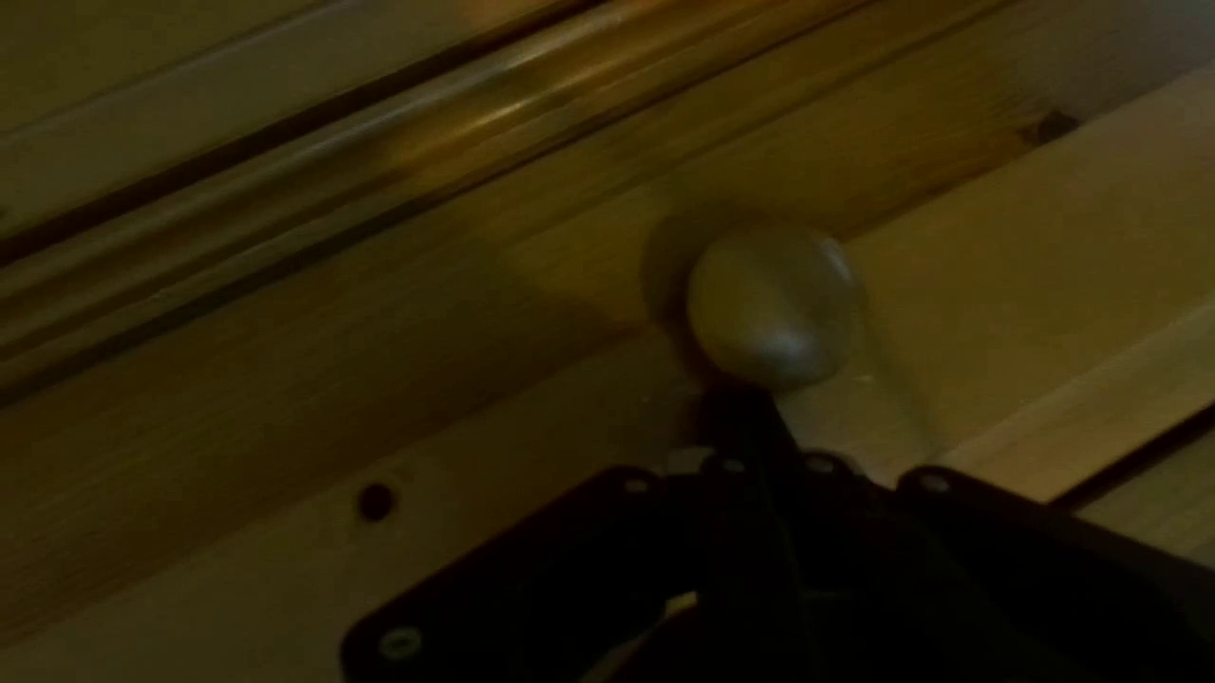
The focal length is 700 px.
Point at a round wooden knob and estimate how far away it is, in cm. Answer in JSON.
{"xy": [774, 292], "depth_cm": 15.9}
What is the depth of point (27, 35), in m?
0.189
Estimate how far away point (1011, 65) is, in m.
0.200
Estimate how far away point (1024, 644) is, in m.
0.076
